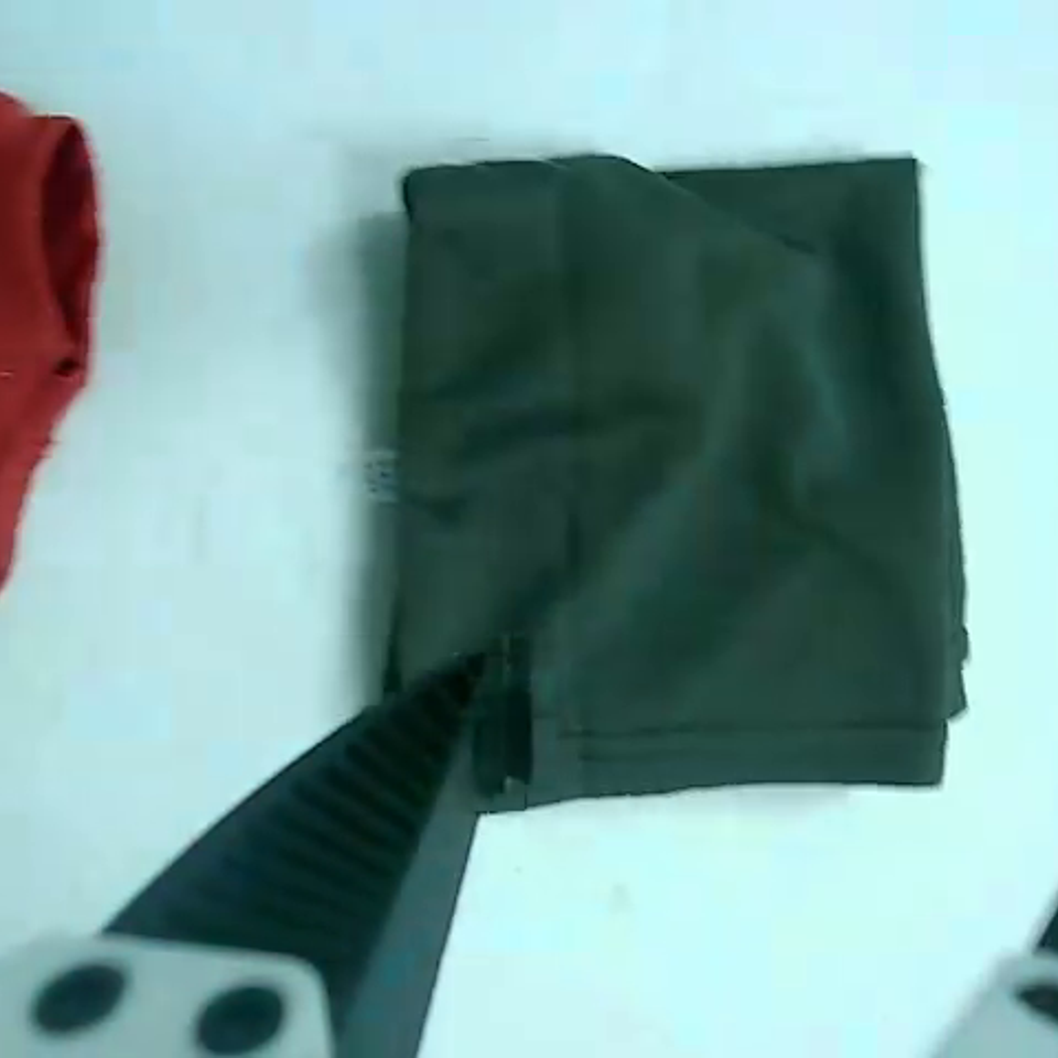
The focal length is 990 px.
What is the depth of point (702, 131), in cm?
27.7
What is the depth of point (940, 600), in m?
0.267
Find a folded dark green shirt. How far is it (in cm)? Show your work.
Position in the image: (682, 463)
Endpoints: (658, 173), (681, 788)
Size in pixels = sqrt((681 - 658)^2 + (788 - 173)^2) = 615 px
True size ≈ 15.7 cm
Distance = focal length * true size / size in pixels = 990 * 15.7 / 615 = 25.3 cm
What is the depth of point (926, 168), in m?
0.295
